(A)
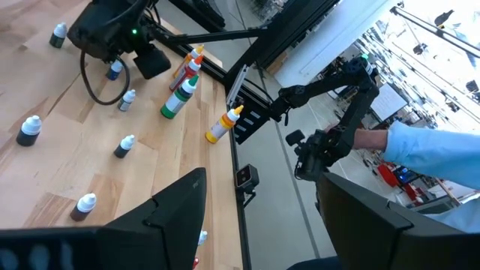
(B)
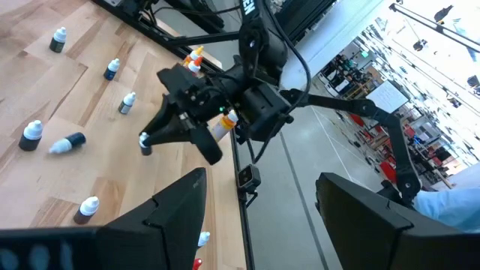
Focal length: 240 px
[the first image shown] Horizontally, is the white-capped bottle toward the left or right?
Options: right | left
left
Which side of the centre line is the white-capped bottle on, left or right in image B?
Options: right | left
left
